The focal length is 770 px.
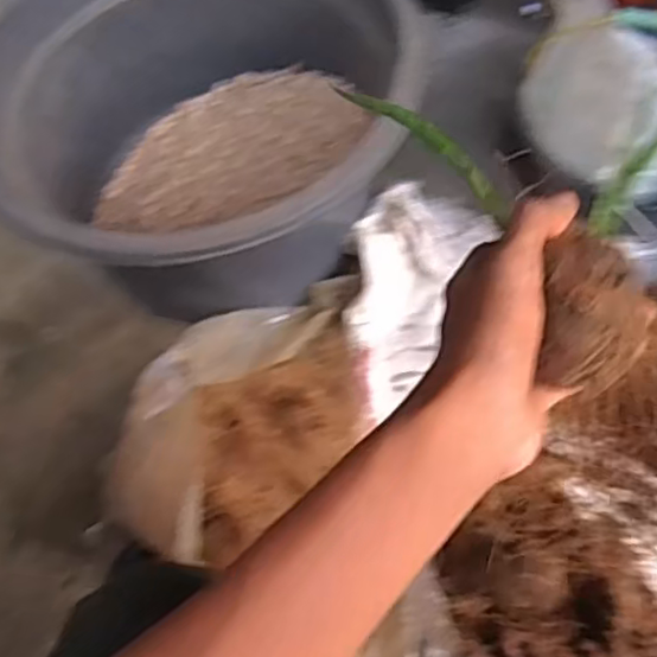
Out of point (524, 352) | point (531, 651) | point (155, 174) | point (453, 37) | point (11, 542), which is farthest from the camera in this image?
point (453, 37)

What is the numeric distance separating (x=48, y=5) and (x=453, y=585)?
2.491 feet

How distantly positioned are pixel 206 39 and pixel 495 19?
0.45 metres

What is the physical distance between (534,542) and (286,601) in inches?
19.96

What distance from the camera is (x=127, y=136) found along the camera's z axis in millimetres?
1101

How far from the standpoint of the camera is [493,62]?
119.5 centimetres

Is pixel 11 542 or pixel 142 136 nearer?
pixel 11 542

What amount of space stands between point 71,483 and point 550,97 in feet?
2.24

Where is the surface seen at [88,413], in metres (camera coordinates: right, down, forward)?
(-0.277, 0.095, 0.908)

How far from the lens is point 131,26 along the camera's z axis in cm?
103.0

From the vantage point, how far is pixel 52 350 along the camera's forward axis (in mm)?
1008

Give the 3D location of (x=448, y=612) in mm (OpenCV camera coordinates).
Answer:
(115, 266, 761)

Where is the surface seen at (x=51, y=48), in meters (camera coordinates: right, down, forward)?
(-0.315, -0.321, 0.852)

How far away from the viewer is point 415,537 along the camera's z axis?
1.010 feet

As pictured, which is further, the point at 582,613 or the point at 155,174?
the point at 155,174

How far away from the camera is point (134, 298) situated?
3.055ft

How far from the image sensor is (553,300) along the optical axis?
33.1 centimetres

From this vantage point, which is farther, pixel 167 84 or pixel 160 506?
pixel 167 84

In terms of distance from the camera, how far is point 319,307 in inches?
35.54

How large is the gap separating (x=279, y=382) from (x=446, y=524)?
0.53m

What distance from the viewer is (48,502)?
89.6cm

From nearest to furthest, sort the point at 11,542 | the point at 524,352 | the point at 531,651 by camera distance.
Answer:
the point at 524,352, the point at 531,651, the point at 11,542
